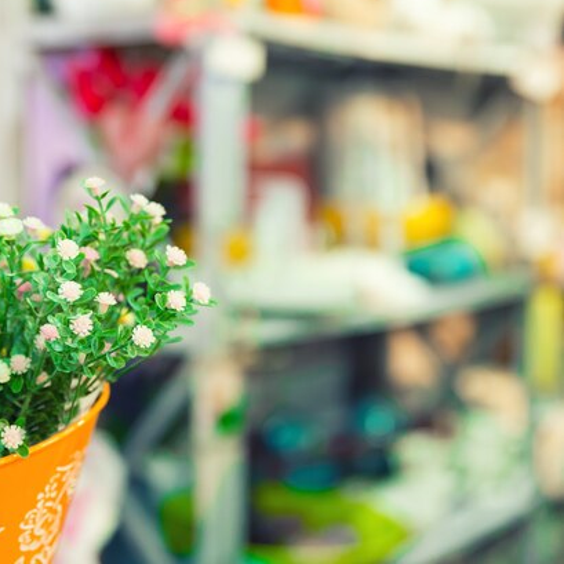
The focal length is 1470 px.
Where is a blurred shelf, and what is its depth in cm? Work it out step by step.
Pixel: (390, 320)
Edges: (242, 339), (531, 287)
Span in the image = sqrt((531 - 242)^2 + (339 - 287)^2) = 294 px
Physical span: about 47.9 cm
Distance = focal length * physical span / span in the image = 1470 * 47.9 / 294 = 239.5 cm
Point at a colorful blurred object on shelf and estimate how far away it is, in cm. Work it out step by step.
Pixel: (446, 262)
Edges: (406, 261), (484, 262)
Span in the image = sqrt((484 - 406)^2 + (262 - 261)^2) = 78 px
Physical span: about 13.6 cm
Distance = focal length * physical span / span in the image = 1470 * 13.6 / 78 = 256.3 cm
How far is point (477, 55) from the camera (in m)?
2.537
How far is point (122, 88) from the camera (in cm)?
221.3
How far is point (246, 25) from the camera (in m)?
2.039
